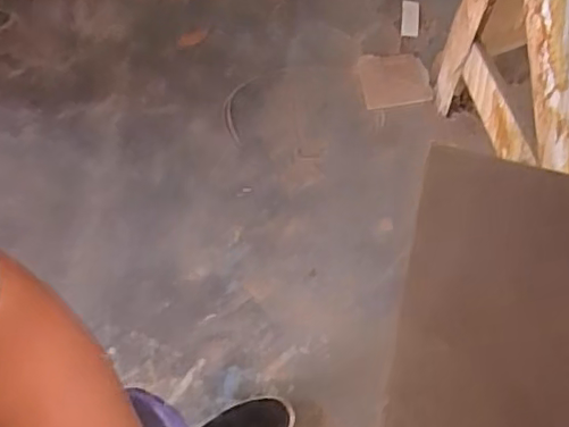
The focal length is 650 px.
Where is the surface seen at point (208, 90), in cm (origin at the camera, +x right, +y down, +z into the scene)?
(-17.0, -28.3, 150.5)

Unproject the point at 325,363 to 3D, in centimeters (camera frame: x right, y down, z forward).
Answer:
(8.4, 29.2, 130.7)

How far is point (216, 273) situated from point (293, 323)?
18.7 cm

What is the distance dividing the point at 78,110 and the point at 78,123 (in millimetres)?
33

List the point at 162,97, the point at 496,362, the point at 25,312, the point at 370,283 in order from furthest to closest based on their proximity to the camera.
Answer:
the point at 162,97 > the point at 370,283 > the point at 496,362 > the point at 25,312

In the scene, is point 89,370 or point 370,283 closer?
point 89,370

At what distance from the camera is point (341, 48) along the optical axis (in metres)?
1.55

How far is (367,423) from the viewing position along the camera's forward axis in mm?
1256

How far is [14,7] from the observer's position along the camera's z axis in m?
1.54

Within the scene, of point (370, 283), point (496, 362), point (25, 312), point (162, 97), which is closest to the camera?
point (25, 312)

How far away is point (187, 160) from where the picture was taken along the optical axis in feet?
4.81

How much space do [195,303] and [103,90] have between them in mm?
520

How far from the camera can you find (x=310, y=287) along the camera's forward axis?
135.6cm

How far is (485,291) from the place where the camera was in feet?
1.48

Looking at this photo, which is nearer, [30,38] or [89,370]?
[89,370]

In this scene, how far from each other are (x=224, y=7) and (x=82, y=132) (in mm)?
452

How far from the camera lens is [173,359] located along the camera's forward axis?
1.32m

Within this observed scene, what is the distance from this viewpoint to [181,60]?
1.52m

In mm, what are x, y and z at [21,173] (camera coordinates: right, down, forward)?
(-523, -86, 1398)

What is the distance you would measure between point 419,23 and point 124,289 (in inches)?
36.33

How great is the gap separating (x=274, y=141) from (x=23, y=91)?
55.3 cm

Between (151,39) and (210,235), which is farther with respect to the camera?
(151,39)

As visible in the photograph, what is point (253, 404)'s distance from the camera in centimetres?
129.0
